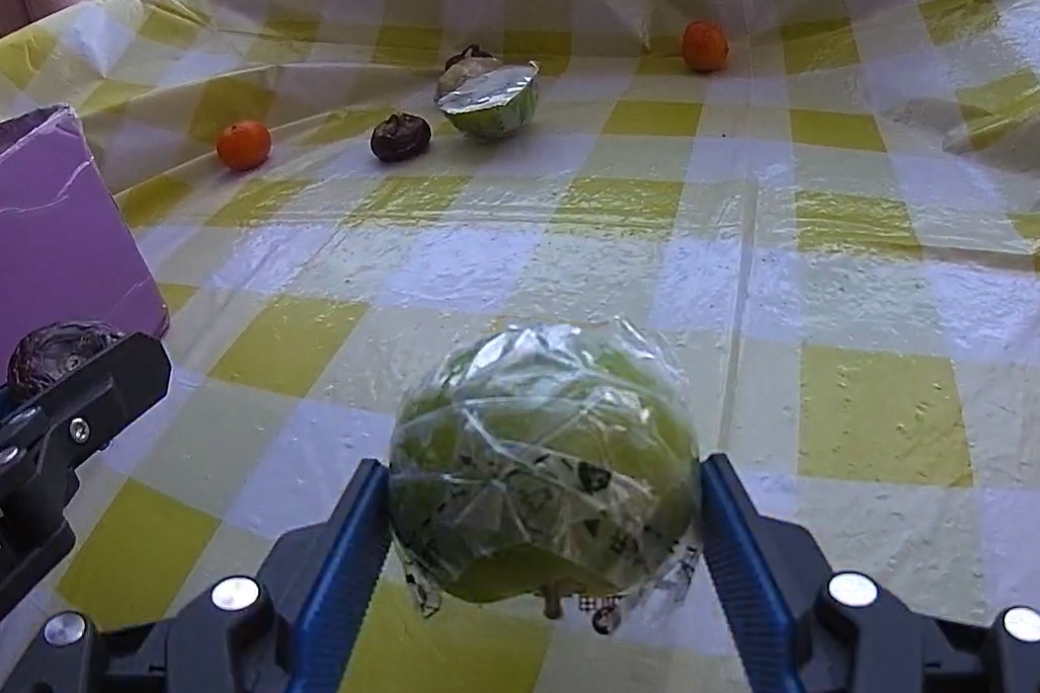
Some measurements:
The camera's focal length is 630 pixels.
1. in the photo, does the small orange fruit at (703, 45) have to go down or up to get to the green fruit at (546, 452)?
Down.
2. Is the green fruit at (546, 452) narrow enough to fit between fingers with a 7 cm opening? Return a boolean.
True
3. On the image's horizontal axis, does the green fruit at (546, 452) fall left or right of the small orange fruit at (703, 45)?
Left.
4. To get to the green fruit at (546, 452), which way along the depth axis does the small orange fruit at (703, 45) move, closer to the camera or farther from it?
Closer.
